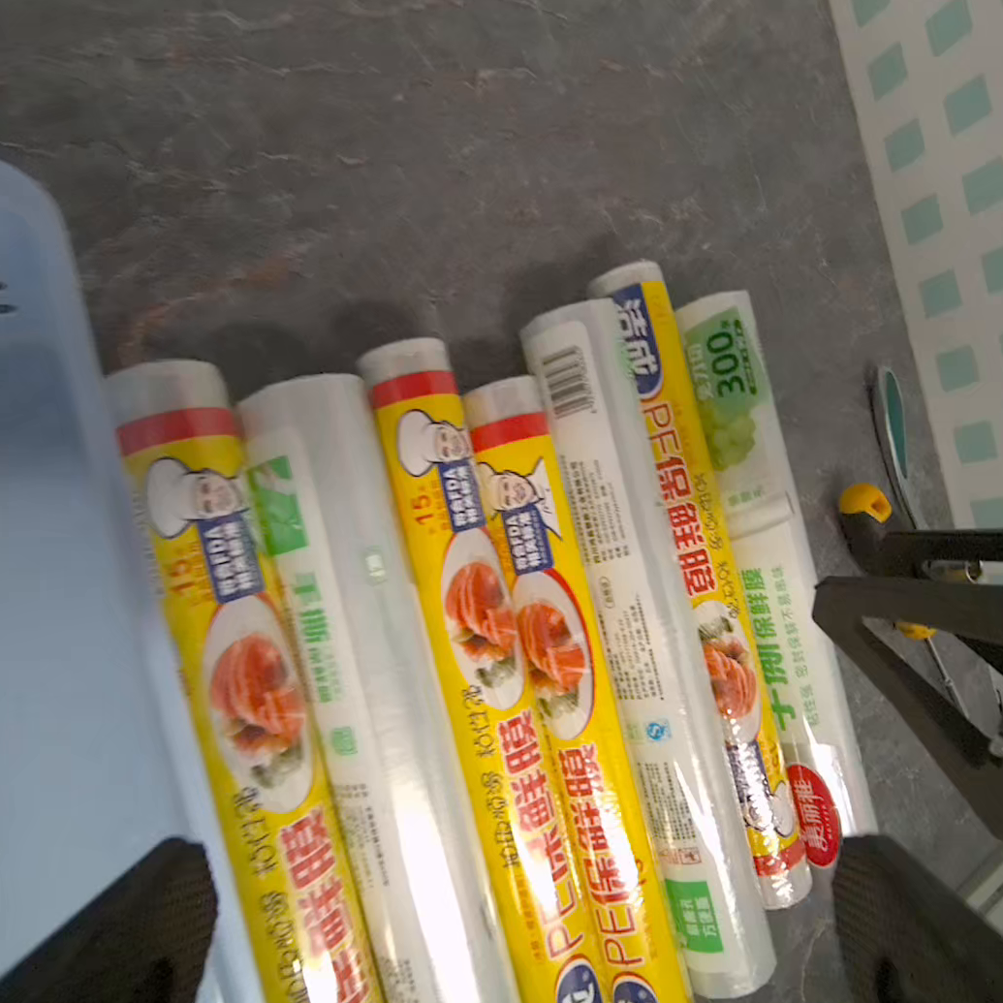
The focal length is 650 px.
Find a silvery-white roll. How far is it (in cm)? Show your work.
Pixel: (314, 454)
Endpoints: (326, 764), (451, 732)
Apparent span = sqrt((451 - 326)^2 + (764 - 732)^2) = 129 px
Real span: about 4.5 cm
Depth = focal length * real span / apparent span = 650 * 4.5 / 129 = 22.7 cm
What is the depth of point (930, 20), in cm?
51.8
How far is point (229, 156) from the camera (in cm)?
27.1
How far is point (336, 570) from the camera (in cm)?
22.6
